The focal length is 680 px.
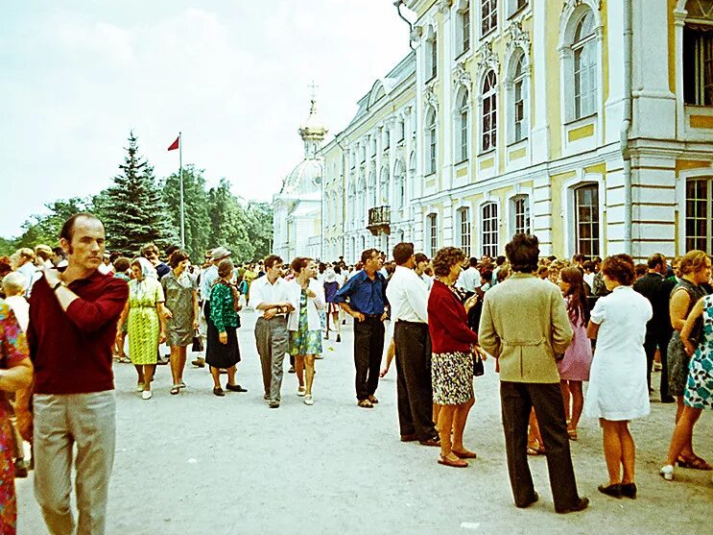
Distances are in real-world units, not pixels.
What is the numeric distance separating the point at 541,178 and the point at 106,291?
1607cm

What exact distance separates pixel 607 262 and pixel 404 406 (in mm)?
2911

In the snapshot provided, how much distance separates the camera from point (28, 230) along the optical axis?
43736 millimetres

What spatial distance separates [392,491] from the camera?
5.80 m

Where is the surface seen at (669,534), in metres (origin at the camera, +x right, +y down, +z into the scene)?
(2.21, 1.89, 4.86)

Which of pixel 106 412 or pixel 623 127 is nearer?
pixel 106 412

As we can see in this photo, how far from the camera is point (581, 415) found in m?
8.51

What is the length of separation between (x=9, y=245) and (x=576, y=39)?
28.8 metres

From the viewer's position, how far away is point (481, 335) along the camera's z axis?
5.73 m

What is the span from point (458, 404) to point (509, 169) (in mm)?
14977

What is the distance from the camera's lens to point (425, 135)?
28056 mm

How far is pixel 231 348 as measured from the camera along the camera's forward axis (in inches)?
413

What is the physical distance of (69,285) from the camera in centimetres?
394

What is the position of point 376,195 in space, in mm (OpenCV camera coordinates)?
(1189, -4268, 40361)

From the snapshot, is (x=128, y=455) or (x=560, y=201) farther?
(x=560, y=201)

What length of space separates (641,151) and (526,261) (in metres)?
10.7

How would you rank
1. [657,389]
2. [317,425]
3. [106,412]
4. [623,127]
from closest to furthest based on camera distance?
[106,412]
[317,425]
[657,389]
[623,127]

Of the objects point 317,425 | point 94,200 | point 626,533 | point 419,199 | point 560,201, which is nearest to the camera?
point 626,533

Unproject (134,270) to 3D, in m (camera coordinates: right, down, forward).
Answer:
(-3.41, 0.04, 10.37)

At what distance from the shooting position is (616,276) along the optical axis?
5.88 meters

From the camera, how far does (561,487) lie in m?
5.29

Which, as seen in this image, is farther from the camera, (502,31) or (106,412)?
(502,31)

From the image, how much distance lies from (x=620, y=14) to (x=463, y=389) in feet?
38.2
